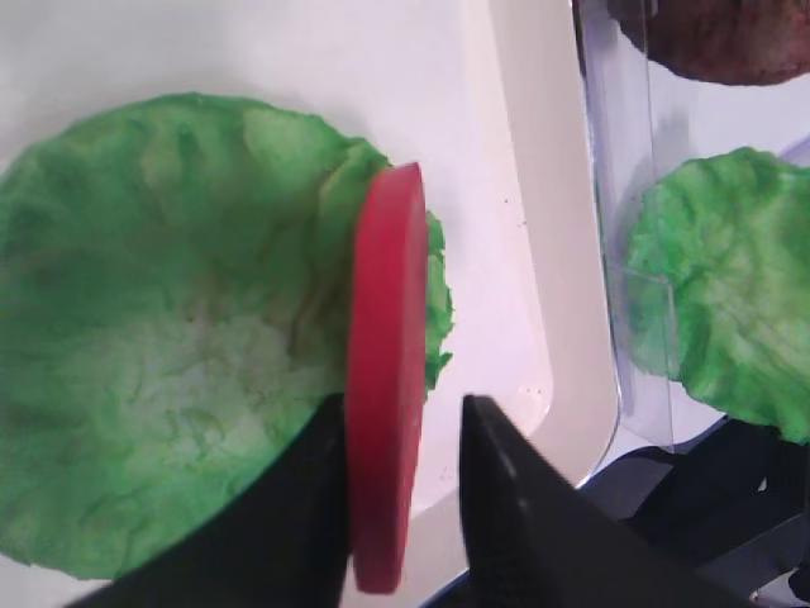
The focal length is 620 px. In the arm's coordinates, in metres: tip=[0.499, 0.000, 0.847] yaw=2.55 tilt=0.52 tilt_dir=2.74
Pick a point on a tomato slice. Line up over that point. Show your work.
Tomato slice: pixel (386, 381)
Going straight down, the gripper lands at: (322, 343)
Gap right in the image ≈ -0.017 m (measured parallel to the ground, though from here the point appears right of the landing spot)
Gap up in the image ≈ 0.021 m (measured parallel to the ground, though from here the point appears below the landing spot)
Image right, in the arm's axes = (cos(yaw), sin(yaw)) = (cos(2.55), sin(2.55)) = (-0.830, 0.558)
Image up, in the arm's axes = (-sin(yaw), cos(yaw)) = (-0.558, -0.830)
Move = gap right × image right + gap up × image up = -0.017 × (-0.830, 0.558) + 0.021 × (-0.558, -0.830) = (0.002, -0.027) m
New position = tip + move = (0.499, 0.000) + (0.002, -0.027) = (0.501, -0.027) m
Length of the move = √(0.002² + (-0.027)²) = 0.027 m
Lined up already (within 0.02 m)? 0.027 ≥ 0.02, so no
